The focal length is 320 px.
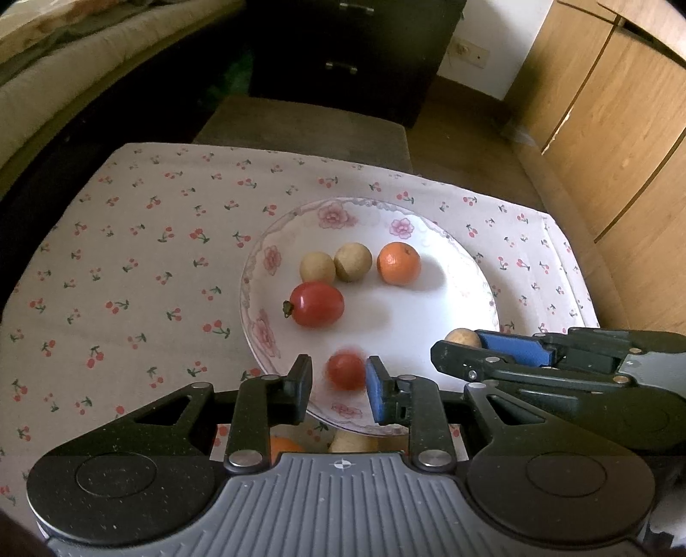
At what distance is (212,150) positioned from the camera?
0.31 metres

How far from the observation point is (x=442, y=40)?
2.212ft

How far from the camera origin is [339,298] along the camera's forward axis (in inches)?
8.32

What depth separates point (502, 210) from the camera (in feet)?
1.13

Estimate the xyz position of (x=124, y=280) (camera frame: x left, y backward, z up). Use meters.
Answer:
(0.168, -0.208, 0.007)

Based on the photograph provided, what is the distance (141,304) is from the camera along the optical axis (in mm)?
202

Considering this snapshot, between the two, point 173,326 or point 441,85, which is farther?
point 441,85

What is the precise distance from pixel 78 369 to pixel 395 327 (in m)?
0.23

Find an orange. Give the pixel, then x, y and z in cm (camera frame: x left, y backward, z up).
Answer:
(399, 262), at (-4.3, -23.6, 2.0)

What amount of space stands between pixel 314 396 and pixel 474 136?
1.23 m

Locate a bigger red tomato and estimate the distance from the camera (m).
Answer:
[316, 304], 0.202 m

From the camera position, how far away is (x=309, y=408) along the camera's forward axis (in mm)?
162

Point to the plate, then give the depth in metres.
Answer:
(450, 309), 0.246 metres

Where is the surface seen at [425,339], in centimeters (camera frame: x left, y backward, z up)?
(-6.2, -23.1, -3.8)

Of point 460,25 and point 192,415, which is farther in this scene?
point 460,25

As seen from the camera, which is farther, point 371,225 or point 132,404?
point 371,225

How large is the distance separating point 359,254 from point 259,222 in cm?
9.9

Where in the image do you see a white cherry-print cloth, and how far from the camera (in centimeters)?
[129,257], 21.9 centimeters

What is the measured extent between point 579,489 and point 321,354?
0.591 feet

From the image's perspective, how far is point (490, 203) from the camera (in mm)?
345

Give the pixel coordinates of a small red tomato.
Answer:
(345, 371)

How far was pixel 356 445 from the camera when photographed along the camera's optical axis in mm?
166
